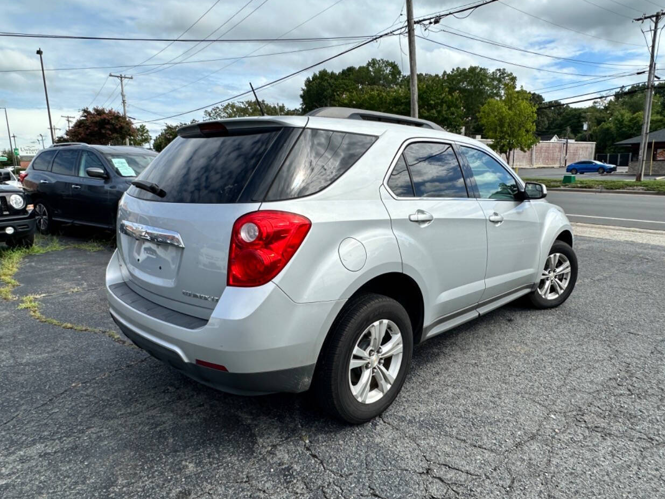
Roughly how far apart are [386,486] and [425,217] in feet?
5.01

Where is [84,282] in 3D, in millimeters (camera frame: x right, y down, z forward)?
(-3063, 409, 5717)

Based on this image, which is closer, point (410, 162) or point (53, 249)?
point (410, 162)

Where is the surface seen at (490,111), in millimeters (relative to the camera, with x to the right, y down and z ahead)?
(15017, -13050, 43601)

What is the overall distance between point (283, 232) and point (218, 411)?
1.30 meters

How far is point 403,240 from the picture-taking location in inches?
106

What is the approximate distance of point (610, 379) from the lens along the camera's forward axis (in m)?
3.15

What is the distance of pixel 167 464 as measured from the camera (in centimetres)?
229

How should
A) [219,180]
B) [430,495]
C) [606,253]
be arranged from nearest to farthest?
[430,495] < [219,180] < [606,253]

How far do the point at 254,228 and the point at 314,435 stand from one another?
3.97 ft

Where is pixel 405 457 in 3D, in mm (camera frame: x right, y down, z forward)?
(373, 1063, 2350)

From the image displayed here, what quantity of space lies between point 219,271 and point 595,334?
337cm

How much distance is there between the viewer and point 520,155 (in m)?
65.0

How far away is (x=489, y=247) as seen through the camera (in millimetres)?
3446

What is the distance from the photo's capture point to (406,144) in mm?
2964

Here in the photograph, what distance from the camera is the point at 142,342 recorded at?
257 centimetres

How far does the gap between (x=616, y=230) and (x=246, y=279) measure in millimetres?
10285

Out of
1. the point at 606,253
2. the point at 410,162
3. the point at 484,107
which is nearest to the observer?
the point at 410,162

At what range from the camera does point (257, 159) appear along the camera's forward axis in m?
2.40

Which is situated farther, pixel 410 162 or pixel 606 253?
pixel 606 253

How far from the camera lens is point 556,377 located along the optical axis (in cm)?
319

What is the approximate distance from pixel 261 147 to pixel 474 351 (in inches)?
92.4

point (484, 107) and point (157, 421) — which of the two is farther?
point (484, 107)
